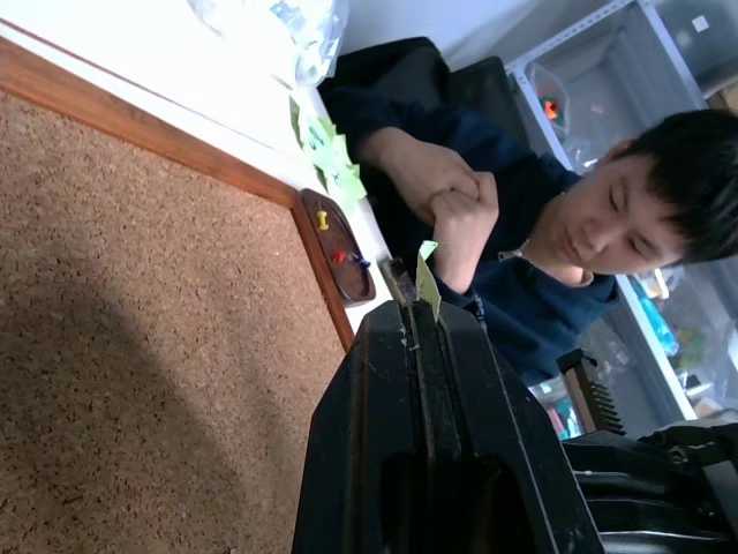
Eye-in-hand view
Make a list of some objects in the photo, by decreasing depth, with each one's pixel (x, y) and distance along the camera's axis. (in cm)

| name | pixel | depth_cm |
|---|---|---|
| clear plastic bag | [315, 29] | 39.5 |
| brown wooden tray | [338, 244] | 36.4 |
| cork board | [170, 345] | 14.2 |

